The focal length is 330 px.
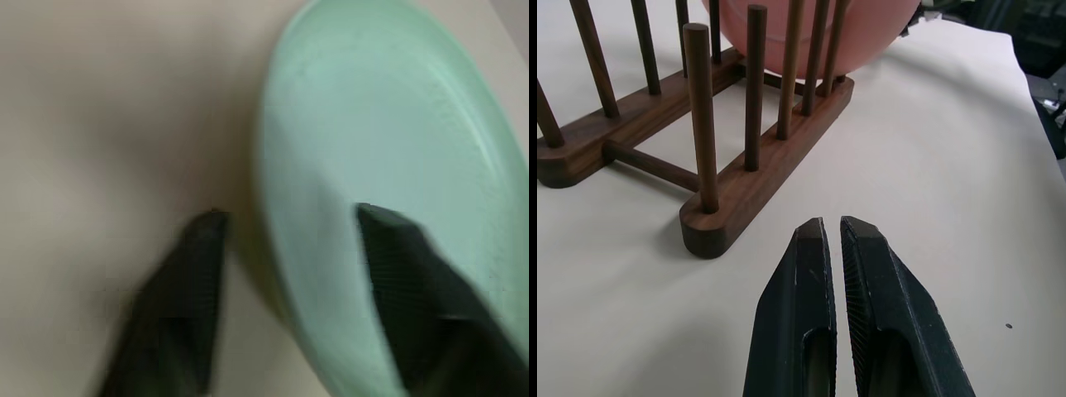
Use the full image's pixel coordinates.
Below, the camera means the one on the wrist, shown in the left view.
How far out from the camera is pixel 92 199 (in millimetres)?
86

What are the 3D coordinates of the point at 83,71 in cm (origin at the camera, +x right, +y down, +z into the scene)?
(-5.1, -3.6, 9.1)

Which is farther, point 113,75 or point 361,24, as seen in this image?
point 361,24

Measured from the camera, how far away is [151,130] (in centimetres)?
9.8

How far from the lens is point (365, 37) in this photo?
16.2 cm

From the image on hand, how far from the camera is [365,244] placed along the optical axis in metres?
0.09

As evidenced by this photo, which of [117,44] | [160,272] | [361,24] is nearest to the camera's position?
[160,272]

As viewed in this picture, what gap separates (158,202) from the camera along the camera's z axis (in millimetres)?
94

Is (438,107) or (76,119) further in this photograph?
(438,107)

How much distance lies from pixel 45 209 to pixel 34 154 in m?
0.01

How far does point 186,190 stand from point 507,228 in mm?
200

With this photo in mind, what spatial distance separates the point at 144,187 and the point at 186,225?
0.02 meters

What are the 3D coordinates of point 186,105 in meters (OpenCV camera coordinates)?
(-0.024, -0.031, 0.106)

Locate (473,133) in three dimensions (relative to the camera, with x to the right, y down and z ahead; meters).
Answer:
(0.132, -0.041, 0.203)

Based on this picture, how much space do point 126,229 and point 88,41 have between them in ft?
0.18

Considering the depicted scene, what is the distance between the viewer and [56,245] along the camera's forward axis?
7.9cm

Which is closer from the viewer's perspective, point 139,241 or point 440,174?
point 139,241

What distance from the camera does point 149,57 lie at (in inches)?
4.05

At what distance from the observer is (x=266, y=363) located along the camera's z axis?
0.08 metres

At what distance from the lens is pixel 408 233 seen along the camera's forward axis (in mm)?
76

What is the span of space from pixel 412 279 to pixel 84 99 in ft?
0.31

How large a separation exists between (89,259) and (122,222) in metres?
0.01

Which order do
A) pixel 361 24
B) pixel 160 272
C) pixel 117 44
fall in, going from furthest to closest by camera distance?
pixel 361 24 → pixel 117 44 → pixel 160 272
